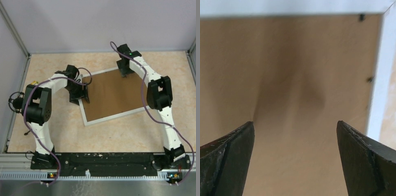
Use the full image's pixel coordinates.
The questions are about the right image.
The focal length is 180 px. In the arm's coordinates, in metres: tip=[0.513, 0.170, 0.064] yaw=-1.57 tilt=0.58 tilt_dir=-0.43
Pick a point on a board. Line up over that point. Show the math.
Board: pixel (208, 73)
Spot straight below the gripper: (286, 107)
Gap right in the picture ≈ -0.067 m
Gap up in the picture ≈ 0.039 m
Picture right, in the arm's axes = (cos(yaw), sin(yaw)) = (cos(-1.57), sin(-1.57)) = (0.001, -1.000)
Picture up, in the arm's axes = (-sin(yaw), cos(yaw)) = (1.000, 0.001)
Move = gap right × picture right + gap up × picture up = -0.067 × (0.001, -1.000) + 0.039 × (1.000, 0.001) = (0.039, 0.067) m
New position = tip + move = (0.513, 0.170) + (0.039, 0.067) = (0.552, 0.237) m
Length of the move = √(0.039² + 0.067²) = 0.078 m
Already lined up (within 0.02 m)? 0.078 ≥ 0.02, so no
